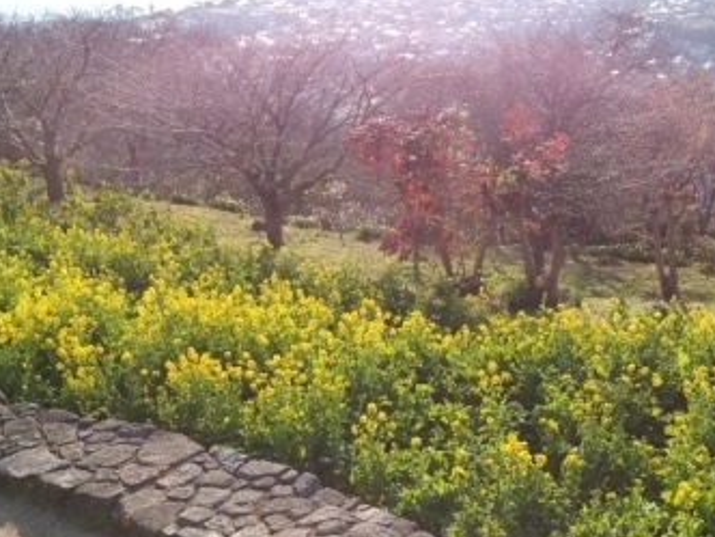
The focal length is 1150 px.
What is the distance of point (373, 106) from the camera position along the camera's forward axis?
16750 millimetres

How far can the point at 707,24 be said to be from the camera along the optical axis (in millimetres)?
59601

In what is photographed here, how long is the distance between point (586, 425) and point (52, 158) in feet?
47.7

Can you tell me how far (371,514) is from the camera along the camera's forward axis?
224 inches

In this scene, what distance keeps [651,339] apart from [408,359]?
69.0 inches

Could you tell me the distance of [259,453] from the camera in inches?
262

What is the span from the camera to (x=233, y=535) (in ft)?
18.4

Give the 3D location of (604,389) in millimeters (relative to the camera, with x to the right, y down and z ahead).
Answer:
(1528, 747, 7098)

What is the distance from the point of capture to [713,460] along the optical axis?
6.12 metres

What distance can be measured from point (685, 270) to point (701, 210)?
6.32 metres

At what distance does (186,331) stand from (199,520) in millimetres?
2635

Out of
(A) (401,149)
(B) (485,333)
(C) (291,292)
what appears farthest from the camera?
(A) (401,149)

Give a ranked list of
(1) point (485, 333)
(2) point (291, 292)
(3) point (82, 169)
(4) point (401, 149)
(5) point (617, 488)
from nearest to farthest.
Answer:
(5) point (617, 488) → (1) point (485, 333) → (2) point (291, 292) → (4) point (401, 149) → (3) point (82, 169)

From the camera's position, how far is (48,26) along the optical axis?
25.0 meters

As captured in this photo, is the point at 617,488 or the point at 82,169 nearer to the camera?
the point at 617,488

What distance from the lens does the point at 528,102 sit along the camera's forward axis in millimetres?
17301

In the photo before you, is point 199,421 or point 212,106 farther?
point 212,106

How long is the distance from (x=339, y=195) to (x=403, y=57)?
209 inches

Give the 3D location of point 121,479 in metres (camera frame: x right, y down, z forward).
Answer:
(-1.28, 1.15, 6.32)

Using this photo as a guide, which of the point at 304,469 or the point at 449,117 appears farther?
the point at 449,117

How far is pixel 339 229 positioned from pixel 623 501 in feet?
51.5

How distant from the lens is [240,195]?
79.5ft

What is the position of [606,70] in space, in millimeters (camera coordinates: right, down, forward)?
(4113, -3276, 18985)
